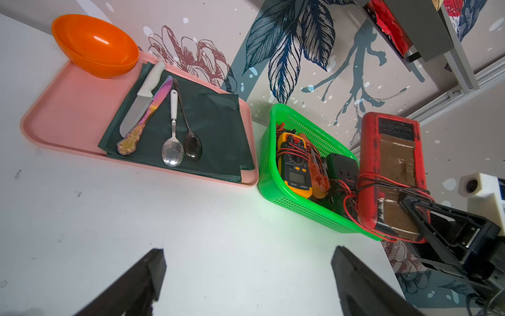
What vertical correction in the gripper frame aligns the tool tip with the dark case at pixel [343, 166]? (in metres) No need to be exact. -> down by 0.15 m
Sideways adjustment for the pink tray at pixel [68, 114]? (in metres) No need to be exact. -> left by 0.27 m
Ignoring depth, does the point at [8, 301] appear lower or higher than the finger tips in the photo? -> lower
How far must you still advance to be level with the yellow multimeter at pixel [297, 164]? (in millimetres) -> approximately 270 mm
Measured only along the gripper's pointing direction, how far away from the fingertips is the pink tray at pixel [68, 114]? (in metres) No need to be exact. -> approximately 0.20 m
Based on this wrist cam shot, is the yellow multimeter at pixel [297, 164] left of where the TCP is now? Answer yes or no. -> no
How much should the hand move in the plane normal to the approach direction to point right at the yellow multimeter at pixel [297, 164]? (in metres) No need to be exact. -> right by 0.10 m, down by 0.10 m
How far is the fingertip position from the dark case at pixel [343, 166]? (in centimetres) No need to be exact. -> approximately 44 cm
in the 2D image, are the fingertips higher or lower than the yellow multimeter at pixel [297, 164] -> lower
